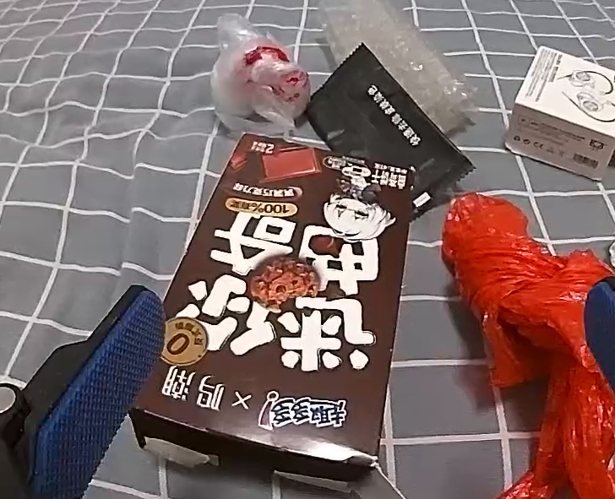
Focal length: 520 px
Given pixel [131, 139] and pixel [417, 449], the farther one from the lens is pixel [131, 139].
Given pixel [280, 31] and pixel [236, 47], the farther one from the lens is pixel [280, 31].
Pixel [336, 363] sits 19cm from the camera.
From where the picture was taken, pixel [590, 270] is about 19cm away.
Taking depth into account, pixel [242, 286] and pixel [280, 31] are 27cm apart.
